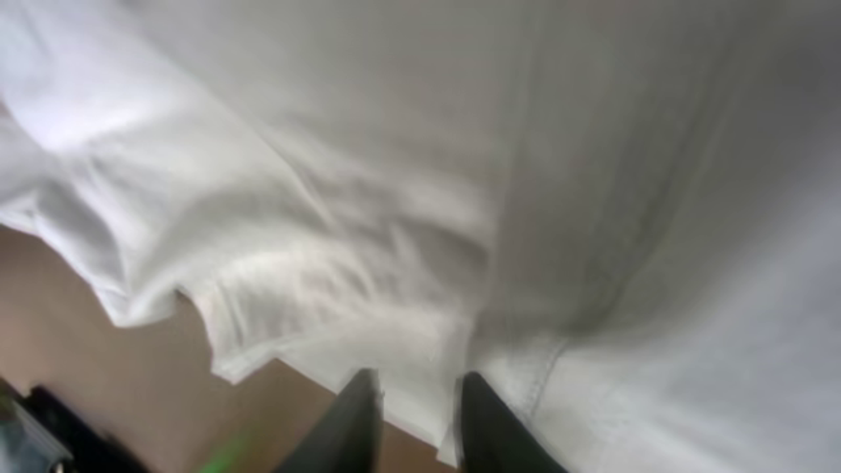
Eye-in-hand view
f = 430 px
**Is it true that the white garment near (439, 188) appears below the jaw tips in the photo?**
No

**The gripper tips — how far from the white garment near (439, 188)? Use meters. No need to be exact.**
Approximately 0.05m

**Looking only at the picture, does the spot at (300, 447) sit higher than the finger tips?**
No

